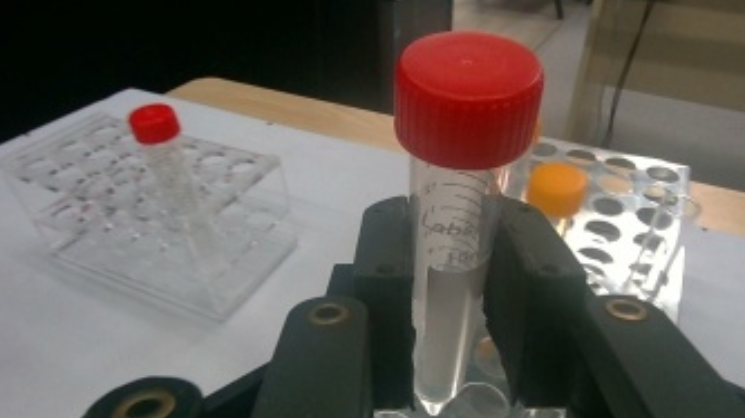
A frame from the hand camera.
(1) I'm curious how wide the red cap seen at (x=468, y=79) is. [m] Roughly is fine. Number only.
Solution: 0.02
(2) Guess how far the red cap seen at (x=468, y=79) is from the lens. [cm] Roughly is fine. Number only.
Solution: 6
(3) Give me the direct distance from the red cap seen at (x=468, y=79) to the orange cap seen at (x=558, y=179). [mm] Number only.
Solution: 124
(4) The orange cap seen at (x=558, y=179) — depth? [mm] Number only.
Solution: 177
